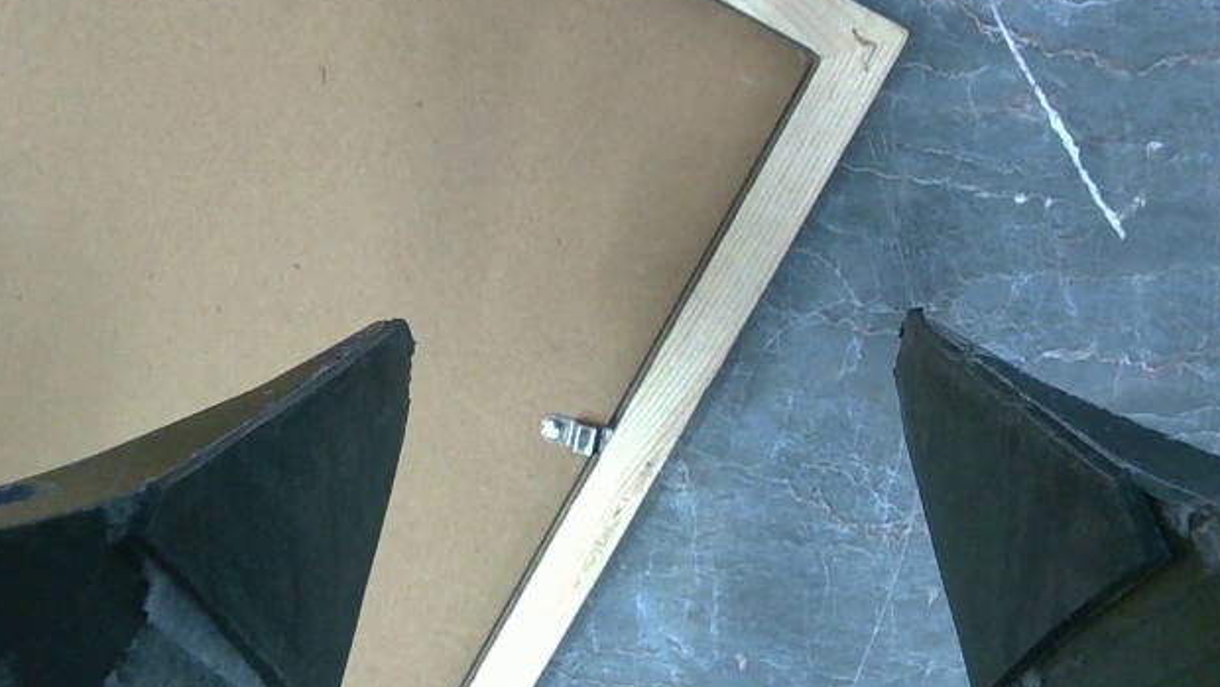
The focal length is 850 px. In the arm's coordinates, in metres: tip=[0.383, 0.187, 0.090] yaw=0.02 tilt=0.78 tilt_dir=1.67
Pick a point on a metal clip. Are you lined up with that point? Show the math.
Metal clip: pixel (581, 436)
Where the gripper would land, going straight down: (679, 272)
Error right in the picture ≈ -0.027 m
Error up in the picture ≈ -0.045 m
Picture right, in the arm's axes = (cos(yaw), sin(yaw)) = (cos(0.02), sin(0.02)) = (1.000, 0.020)
Picture up, in the arm's axes = (-sin(yaw), cos(yaw)) = (-0.020, 1.000)
Move = error right × picture right + error up × picture up = -0.027 × (1.000, 0.020) + (-0.045) × (-0.020, 1.000) = (-0.026, -0.046) m
New position = tip + move = (0.383, 0.187) + (-0.026, -0.046) = (0.357, 0.141) m
Distance to move = √((-0.026)² + (-0.046)²) = 0.053 m
Lined up (within 0.02 m)? 0.053 ≥ 0.02, so no
